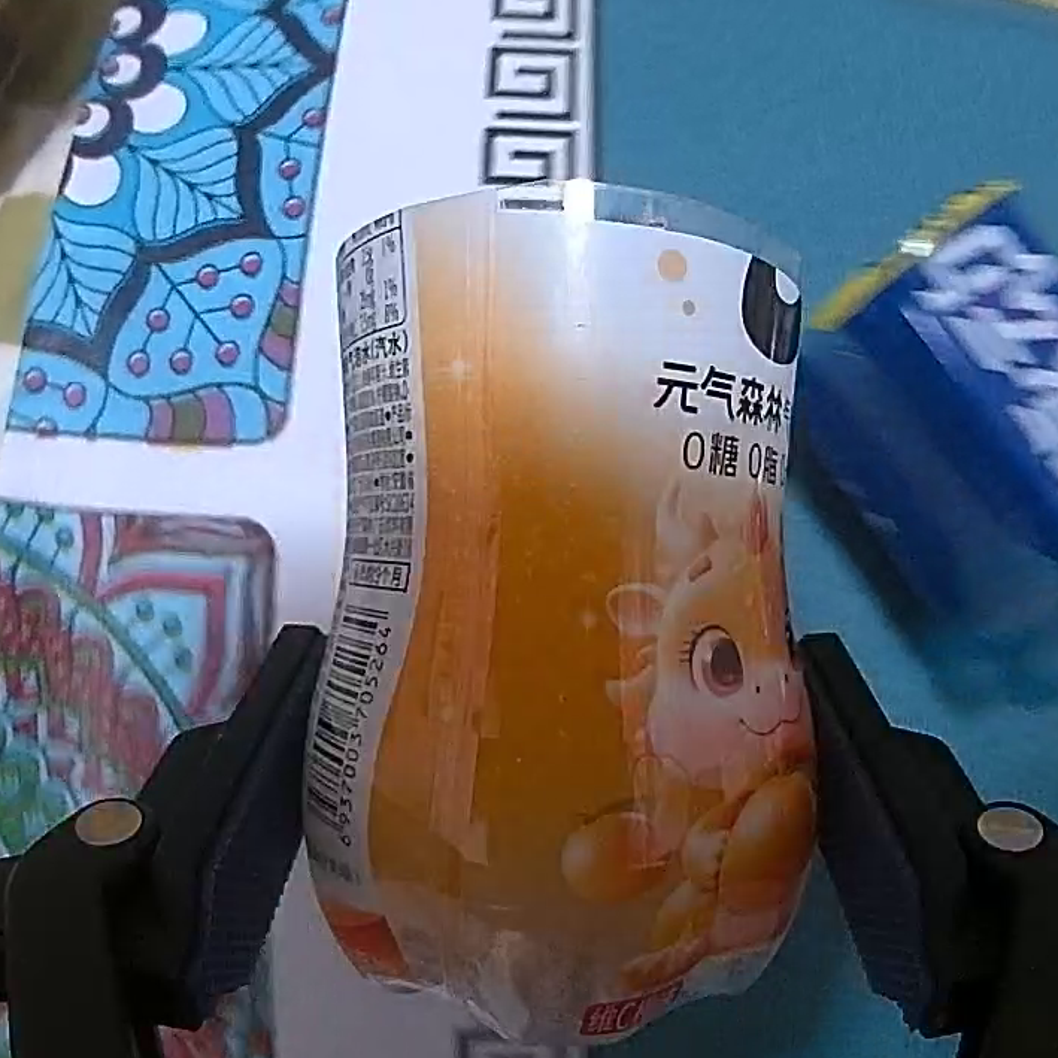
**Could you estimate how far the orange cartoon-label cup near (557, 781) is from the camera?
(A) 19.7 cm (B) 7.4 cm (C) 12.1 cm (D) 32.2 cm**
(B)

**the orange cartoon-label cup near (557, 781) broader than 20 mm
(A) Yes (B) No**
(A)

